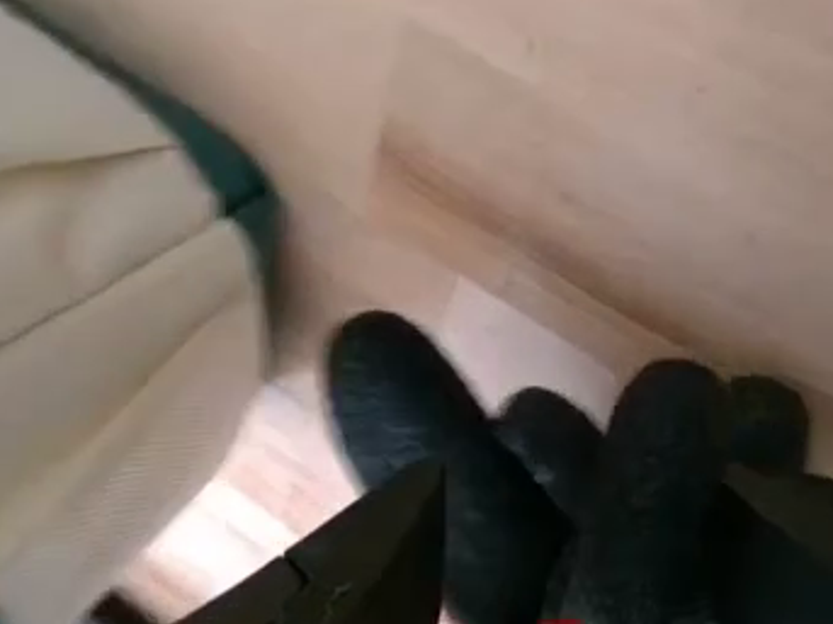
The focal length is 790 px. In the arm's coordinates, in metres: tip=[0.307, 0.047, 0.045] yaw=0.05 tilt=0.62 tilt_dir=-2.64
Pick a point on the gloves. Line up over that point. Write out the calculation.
Gloves: at (625, 557)
Where the gripper would land: (580, 496)
Gap right in the image ~ 0.010 m
Gap up in the image ~ 0.000 m
Image right, in the arm's axes = (cos(yaw), sin(yaw)) = (cos(0.05), sin(0.05)) = (0.999, 0.050)
Image up, in the arm's axes = (-sin(yaw), cos(yaw)) = (-0.050, 0.999)
Move = gap right * image right + gap up * image up = 0.010 * (0.999, 0.050) + 0.000 * (-0.050, 0.999) = (0.010, 0.001) m
New position = tip + move = (0.307, 0.047) + (0.010, 0.001) = (0.317, 0.048) m
Distance to move = sqrt(0.010**2 + 0.001**2) = 0.010 m
Already lined up (within 0.02 m)? 0.010 < 0.02, so yes
